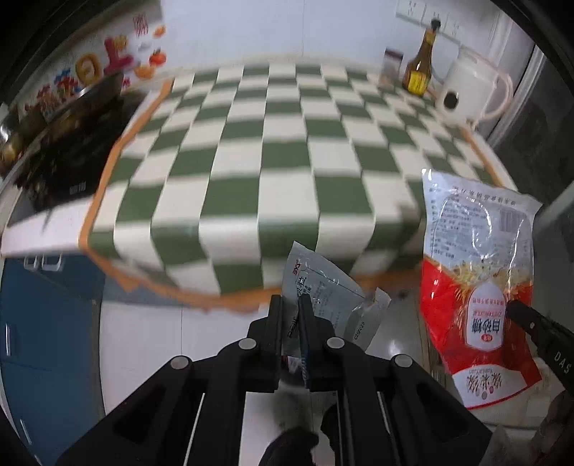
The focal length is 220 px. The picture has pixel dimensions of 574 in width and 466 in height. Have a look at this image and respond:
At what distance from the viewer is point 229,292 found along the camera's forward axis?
436mm

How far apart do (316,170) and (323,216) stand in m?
0.081

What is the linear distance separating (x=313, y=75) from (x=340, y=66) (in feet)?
0.445

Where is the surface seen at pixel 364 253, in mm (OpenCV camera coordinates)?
(126, 15, 347)

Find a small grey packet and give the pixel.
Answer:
(315, 287)

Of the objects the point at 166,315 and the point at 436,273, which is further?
the point at 166,315

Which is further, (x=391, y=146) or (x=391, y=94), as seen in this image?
(x=391, y=94)

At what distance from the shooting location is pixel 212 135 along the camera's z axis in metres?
0.355

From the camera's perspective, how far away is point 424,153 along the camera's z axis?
0.356 metres

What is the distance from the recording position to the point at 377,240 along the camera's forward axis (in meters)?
0.321

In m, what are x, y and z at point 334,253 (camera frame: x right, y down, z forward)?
(0.073, 0.014, 0.337)

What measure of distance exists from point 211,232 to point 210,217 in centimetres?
2.2

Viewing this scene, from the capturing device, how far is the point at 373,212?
290 millimetres

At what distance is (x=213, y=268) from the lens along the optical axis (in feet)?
1.184

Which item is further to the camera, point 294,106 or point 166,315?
point 166,315

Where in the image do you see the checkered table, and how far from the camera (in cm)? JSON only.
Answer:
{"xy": [272, 151], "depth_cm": 33.4}

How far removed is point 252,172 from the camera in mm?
313

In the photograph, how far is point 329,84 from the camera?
45.8 cm

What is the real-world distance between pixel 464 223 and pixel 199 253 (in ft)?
1.216
